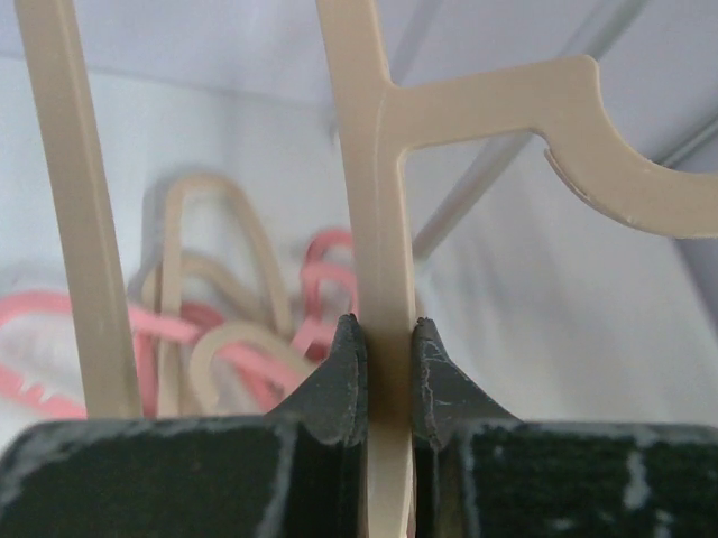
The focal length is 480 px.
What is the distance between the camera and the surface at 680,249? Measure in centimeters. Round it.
77
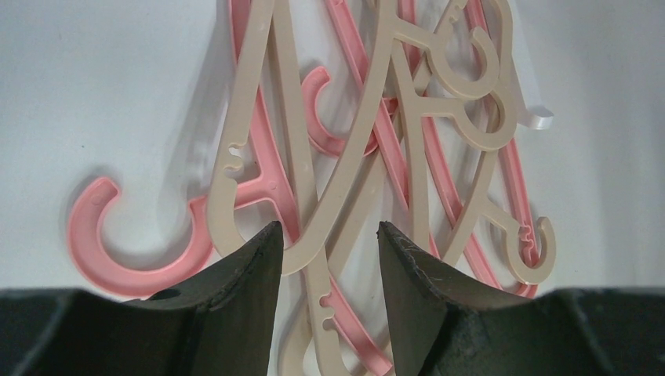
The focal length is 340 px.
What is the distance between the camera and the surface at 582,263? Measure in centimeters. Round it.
39
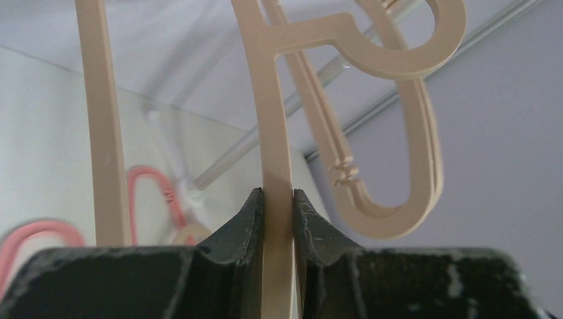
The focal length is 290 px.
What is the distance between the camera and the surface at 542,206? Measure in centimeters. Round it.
63
